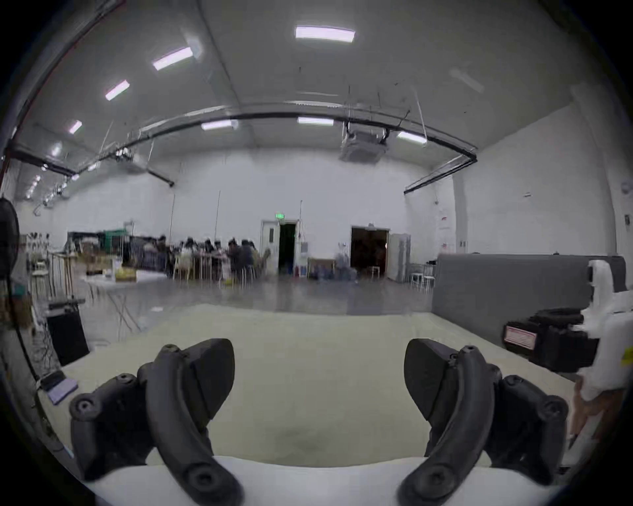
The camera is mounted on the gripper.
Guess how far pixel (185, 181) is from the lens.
roughly 676.9 cm
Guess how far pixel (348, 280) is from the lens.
roughly 652.2 cm
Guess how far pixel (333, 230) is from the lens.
roughly 732.0 cm
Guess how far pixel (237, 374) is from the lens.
roughly 58.0 cm
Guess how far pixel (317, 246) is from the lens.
roughly 727.5 cm
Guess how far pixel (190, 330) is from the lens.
roughly 85.3 cm
